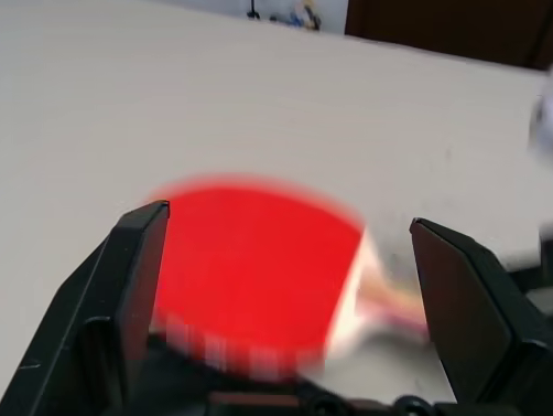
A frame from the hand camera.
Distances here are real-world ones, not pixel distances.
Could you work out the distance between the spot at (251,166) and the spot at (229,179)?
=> around 1.2 inches
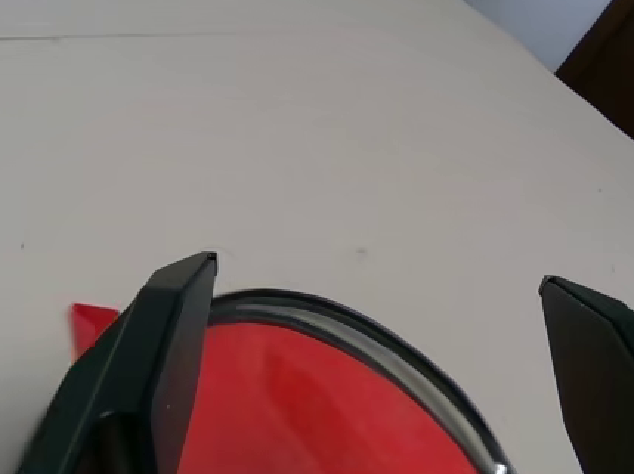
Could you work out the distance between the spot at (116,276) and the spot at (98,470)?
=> around 7.3 inches
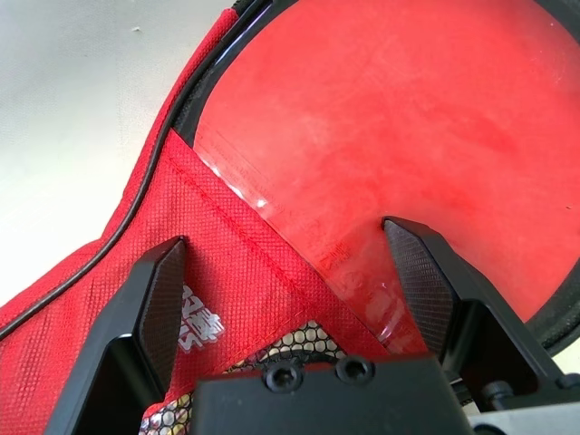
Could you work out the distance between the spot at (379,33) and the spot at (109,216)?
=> around 5.2 inches
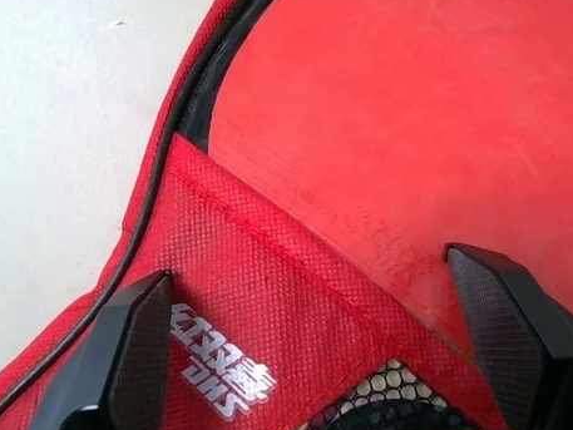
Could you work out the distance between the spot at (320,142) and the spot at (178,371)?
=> around 3.0 inches
